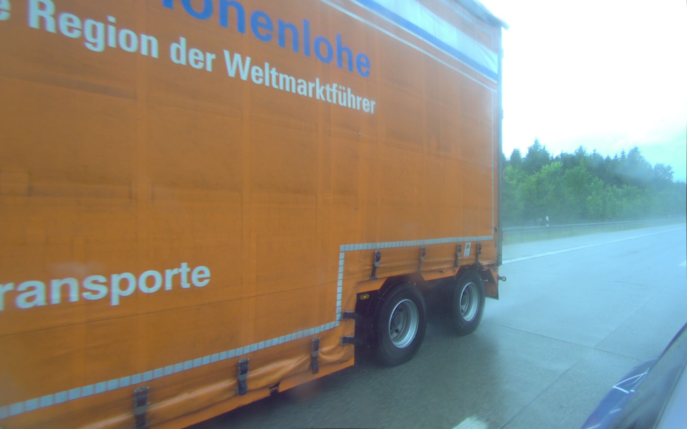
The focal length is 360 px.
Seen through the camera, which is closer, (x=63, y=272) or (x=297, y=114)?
(x=63, y=272)

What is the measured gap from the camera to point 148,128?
2.00 meters

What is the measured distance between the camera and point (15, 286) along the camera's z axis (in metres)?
1.62

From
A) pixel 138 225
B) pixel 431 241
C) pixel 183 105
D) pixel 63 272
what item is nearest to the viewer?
pixel 63 272

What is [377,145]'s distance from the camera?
3.12 metres

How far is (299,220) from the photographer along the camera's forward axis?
2630 mm

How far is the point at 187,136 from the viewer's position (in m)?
2.14

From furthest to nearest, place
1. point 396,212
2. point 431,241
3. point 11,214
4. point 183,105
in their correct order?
1. point 431,241
2. point 396,212
3. point 183,105
4. point 11,214

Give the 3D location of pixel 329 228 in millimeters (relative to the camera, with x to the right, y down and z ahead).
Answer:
(-74, 139, 2803)

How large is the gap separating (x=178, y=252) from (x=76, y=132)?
783 millimetres

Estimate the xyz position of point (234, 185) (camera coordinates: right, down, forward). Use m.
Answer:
(-0.68, -0.16, 2.33)

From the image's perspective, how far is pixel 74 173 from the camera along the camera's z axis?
5.87 ft

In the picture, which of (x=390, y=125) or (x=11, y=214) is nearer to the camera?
(x=11, y=214)

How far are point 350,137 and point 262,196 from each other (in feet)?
3.10

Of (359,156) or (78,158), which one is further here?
(359,156)

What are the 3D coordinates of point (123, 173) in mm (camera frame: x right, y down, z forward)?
(-1173, -192, 1939)

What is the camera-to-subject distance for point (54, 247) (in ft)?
5.64

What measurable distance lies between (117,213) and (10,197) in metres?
0.43

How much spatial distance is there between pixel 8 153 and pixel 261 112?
1324 mm

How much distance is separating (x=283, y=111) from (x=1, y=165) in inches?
60.5

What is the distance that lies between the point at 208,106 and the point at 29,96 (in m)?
0.84

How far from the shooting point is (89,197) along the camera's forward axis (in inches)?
72.0

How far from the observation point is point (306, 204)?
8.67ft
